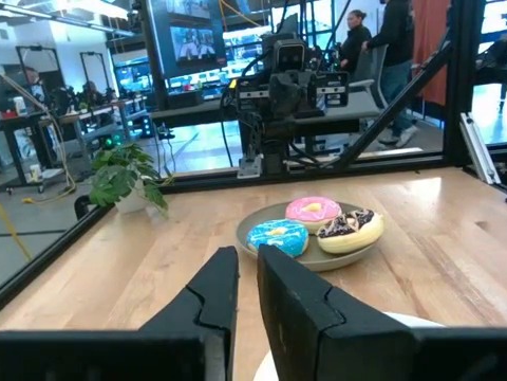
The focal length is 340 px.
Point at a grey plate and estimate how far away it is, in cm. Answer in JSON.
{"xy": [316, 258], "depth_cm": 43.5}
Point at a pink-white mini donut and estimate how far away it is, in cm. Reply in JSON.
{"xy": [313, 211], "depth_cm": 49.7}
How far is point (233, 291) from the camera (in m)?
0.076
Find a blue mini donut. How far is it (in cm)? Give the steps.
Location: (280, 233)
Opposite edges: (249, 232), (307, 240)
Apparent size = √((307 − 249)² + (240 − 232)²) = 59 px
Actual size ≈ 8.0 cm
Distance from the camera = focal length × actual size ÷ apparent size = 340 × 8.0 ÷ 59 = 46.1 cm
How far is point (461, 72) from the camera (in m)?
0.633
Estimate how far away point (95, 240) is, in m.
0.603
